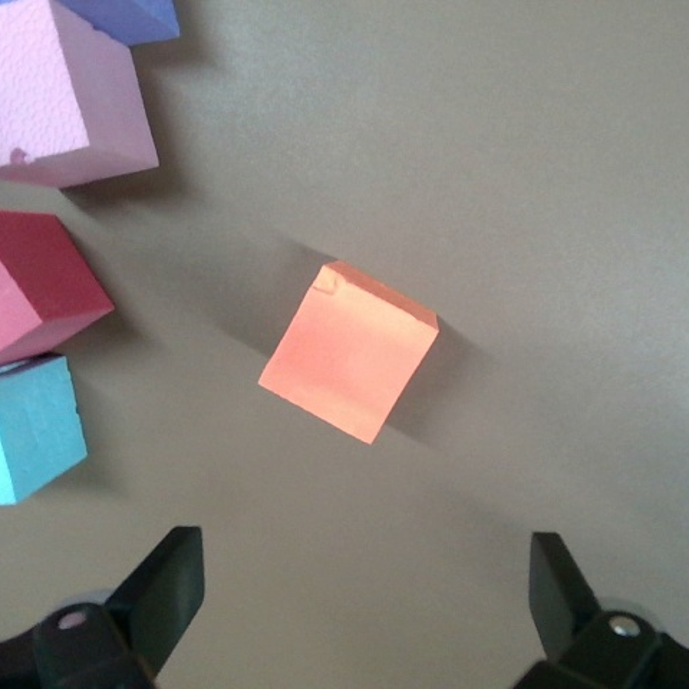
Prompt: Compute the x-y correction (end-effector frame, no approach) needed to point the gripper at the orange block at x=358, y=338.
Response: 0.9 centimetres to the left, then 6.0 centimetres up.

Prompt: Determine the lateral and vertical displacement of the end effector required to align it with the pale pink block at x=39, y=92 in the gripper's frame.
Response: 14.1 centimetres to the left, then 16.4 centimetres up.

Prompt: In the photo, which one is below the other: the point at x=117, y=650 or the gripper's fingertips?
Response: The point at x=117, y=650.

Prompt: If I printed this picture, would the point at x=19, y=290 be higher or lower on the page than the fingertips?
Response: Higher.

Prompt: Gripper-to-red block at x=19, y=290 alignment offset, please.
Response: 16.3 centimetres to the left, then 8.2 centimetres up.

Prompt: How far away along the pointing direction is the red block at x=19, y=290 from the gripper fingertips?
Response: Around 9.3 centimetres.

